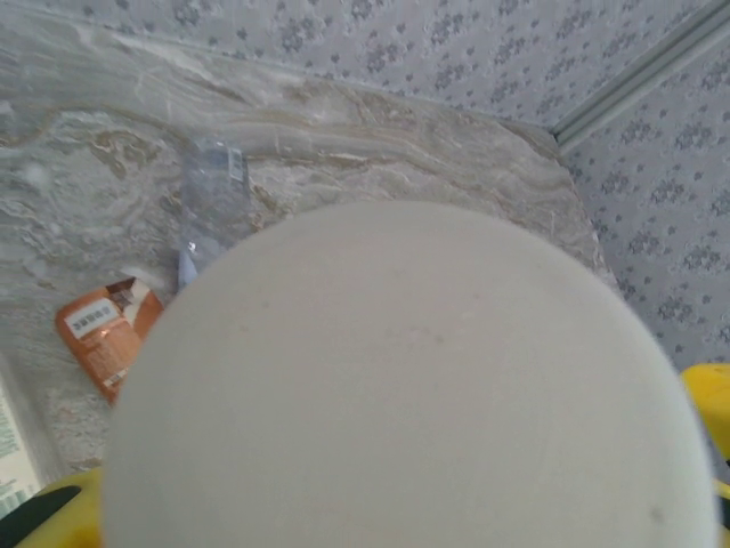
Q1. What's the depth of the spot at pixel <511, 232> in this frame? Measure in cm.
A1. 7.6 cm.

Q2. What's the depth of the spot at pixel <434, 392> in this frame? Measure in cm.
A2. 5.9 cm.

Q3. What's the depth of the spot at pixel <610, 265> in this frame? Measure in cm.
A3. 77.7 cm.

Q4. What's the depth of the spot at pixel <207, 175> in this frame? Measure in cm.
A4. 35.7 cm.

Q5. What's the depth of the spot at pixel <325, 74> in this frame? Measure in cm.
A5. 57.2 cm.

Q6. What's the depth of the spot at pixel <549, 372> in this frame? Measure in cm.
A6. 6.1 cm.

